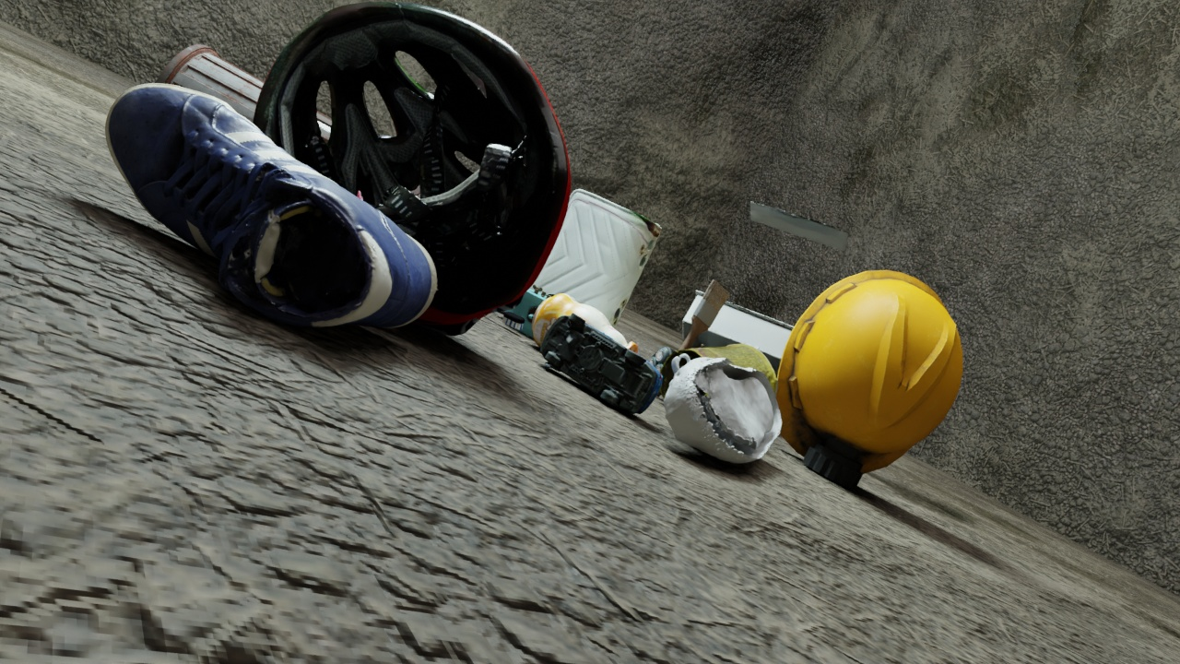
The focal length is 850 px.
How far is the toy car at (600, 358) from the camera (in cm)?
74.7
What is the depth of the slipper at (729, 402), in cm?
76.0
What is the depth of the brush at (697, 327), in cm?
94.9
